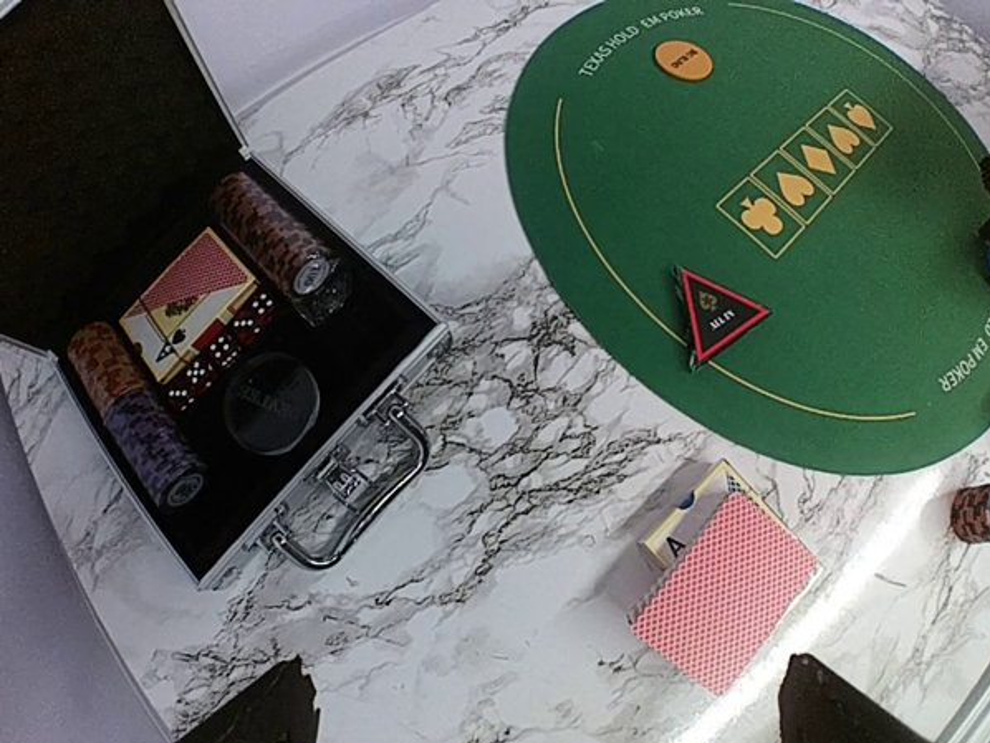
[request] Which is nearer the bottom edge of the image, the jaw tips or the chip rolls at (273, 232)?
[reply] The jaw tips
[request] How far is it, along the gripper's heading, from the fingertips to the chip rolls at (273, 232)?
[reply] Approx. 25.2 centimeters
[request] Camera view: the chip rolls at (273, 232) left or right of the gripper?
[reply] Left
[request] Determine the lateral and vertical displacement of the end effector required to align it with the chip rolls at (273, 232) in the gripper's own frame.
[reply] Left: 16.1 centimeters / up: 5.9 centimeters
